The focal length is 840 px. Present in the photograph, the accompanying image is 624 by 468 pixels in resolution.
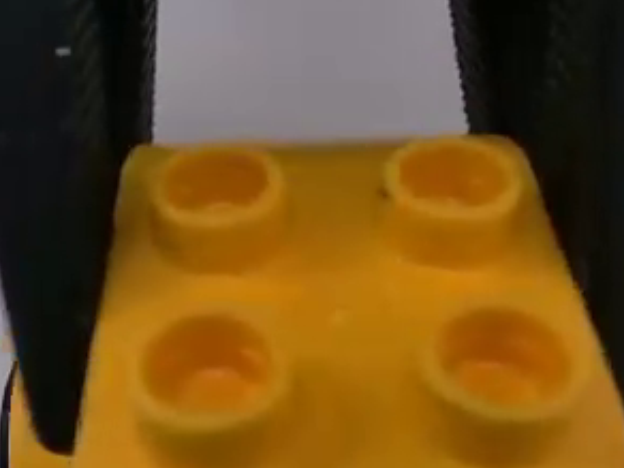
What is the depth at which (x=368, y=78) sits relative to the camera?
0.602 ft

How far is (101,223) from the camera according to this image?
0.059m

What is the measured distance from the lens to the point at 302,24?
0.198 metres

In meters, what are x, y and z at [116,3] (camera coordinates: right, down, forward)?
(-0.019, -0.023, 0.085)

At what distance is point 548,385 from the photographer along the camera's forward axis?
0.165 feet

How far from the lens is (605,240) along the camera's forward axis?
0.059 metres

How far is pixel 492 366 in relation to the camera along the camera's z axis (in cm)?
5.2

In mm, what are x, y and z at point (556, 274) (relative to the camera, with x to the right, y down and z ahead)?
(16, 3, 56)

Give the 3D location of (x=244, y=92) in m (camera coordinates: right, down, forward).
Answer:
(-0.014, -0.029, 0.181)

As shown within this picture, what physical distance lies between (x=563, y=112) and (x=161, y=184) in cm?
3.0

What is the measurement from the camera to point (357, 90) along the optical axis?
18.0 cm

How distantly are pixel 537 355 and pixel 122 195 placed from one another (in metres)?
0.032

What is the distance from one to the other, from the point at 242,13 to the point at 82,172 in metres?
0.154

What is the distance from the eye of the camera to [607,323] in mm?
61

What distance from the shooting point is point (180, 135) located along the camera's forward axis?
0.171 m

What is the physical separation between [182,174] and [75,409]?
19mm

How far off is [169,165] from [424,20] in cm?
14.8

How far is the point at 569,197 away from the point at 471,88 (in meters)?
0.035
